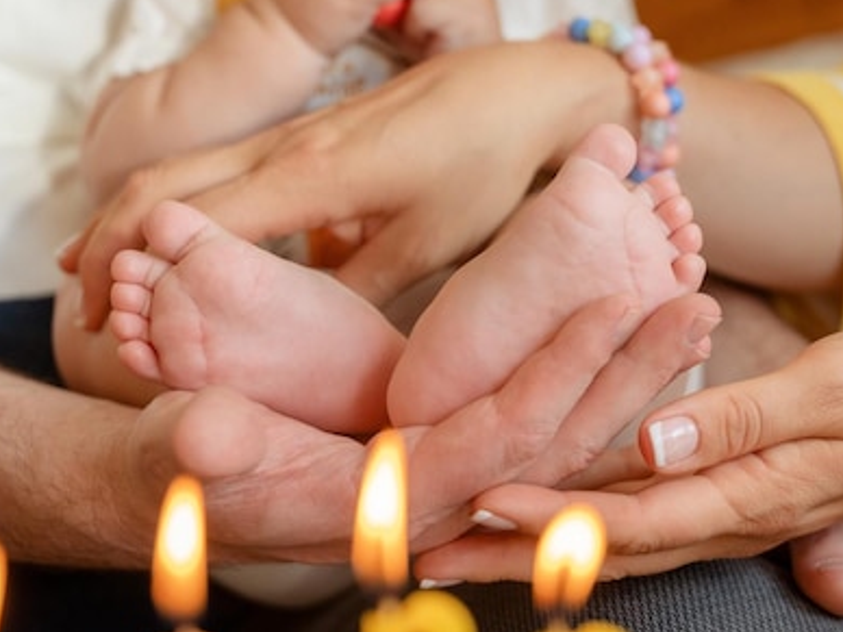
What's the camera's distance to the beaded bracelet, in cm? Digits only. 71.2
